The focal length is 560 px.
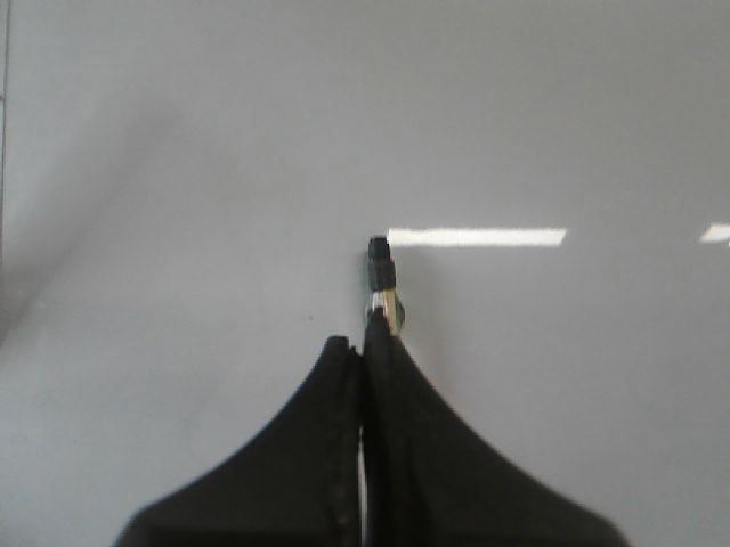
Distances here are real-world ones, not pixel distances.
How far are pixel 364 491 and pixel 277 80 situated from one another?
383mm

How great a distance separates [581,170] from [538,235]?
6.0 centimetres

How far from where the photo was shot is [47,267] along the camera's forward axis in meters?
0.42

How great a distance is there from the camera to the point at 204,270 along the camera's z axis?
0.43 metres

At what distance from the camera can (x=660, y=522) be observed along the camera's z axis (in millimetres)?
428

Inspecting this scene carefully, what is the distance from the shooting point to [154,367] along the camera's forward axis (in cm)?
42.2

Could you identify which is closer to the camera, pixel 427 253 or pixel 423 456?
pixel 423 456

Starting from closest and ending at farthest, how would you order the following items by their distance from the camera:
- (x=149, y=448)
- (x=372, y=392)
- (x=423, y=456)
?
(x=423, y=456) < (x=372, y=392) < (x=149, y=448)

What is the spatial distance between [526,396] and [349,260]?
0.17 metres

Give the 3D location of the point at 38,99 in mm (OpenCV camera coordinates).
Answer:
(-250, -113, 431)

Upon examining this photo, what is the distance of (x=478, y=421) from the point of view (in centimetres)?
42.6

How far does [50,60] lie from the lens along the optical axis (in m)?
0.43

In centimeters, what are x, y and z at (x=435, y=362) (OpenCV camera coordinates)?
(5.3, 8.8, 42.6)

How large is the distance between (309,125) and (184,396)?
0.741 ft

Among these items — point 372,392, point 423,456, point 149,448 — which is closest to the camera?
point 423,456

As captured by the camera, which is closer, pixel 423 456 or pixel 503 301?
pixel 423 456

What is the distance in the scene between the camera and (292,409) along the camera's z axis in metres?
0.09

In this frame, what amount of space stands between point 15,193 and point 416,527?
18.06 inches

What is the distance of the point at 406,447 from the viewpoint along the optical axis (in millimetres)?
78

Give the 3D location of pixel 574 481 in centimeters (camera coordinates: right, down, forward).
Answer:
(15.8, 17.7, 42.8)

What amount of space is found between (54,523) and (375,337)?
1.391ft

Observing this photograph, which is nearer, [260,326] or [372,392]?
[372,392]

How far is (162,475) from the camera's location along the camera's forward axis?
1.379 ft
